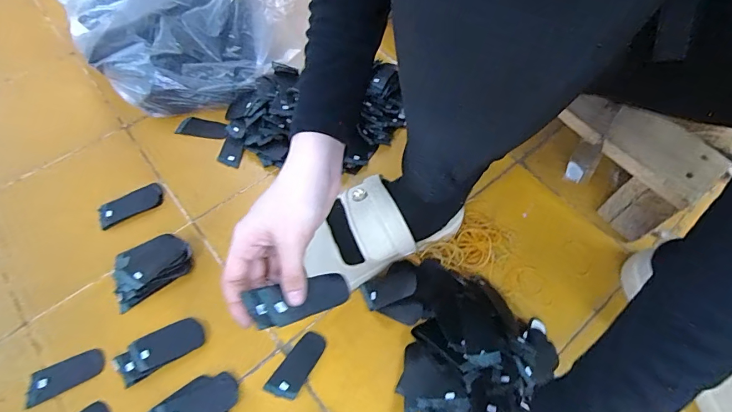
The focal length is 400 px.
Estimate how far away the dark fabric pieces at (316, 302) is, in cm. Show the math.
Edge pixels: (247, 311), (349, 290)
Actual size ≈ 8.7 cm
Size in pixels = √((349 - 247)² + (311 - 290)²) = 104 px
Depth = focal length · actual size / size in pixels = 400 · 8.7 / 104 = 33.5 cm
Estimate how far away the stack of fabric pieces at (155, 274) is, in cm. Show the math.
Edge pixels: (114, 291), (189, 244)
Actual size ≈ 10.3 cm
Size in pixels = √((189 - 114)² + (291 - 244)²) = 89 px
Depth = focal length · actual size / size in pixels = 400 · 10.3 / 89 = 46.3 cm
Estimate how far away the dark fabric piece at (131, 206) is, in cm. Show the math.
Edge pixels: (99, 219), (163, 190)
Actual size ≈ 9.3 cm
Size in pixels = √((163 - 99)² + (219 - 190)²) = 70 px
Depth = focal length · actual size / size in pixels = 400 · 9.3 / 70 = 53.1 cm
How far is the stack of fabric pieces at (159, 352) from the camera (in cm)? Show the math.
Edge pixels: (118, 372), (202, 324)
Actual size ≈ 10.2 cm
Size in pixels = √((202 - 118)² + (372 - 324)²) = 97 px
Depth = focal length · actual size / size in pixels = 400 · 10.2 / 97 = 42.1 cm
